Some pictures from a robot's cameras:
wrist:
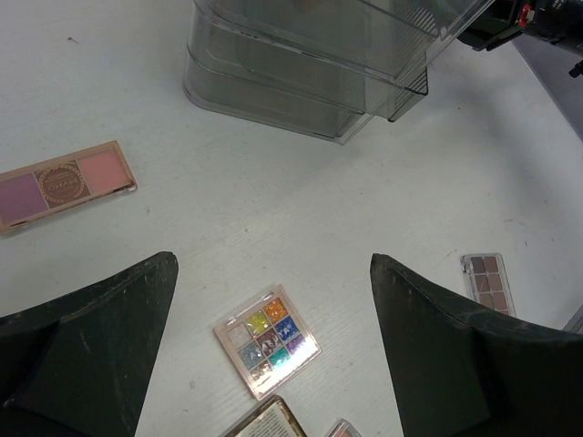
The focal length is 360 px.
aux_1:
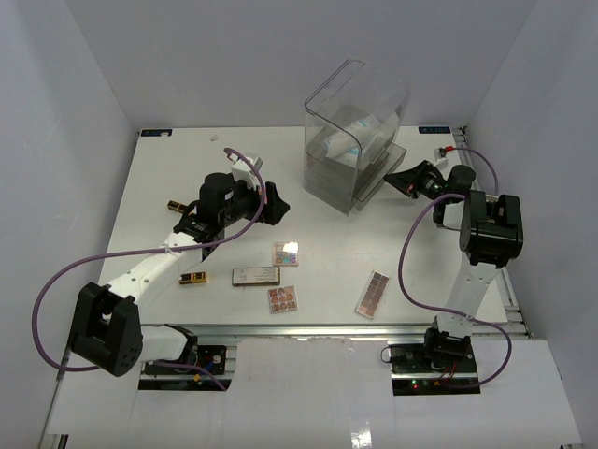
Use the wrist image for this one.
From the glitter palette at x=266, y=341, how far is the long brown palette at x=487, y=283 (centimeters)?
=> Approximately 27.0 centimetres
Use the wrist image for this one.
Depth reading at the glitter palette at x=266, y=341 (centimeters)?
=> Approximately 31.1 centimetres
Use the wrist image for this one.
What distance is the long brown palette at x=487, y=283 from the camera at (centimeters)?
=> Approximately 40.8 centimetres
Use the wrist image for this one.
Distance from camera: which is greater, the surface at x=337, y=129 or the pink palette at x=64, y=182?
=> The surface at x=337, y=129
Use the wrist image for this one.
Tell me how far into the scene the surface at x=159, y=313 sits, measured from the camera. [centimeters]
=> Approximately 13.4 centimetres
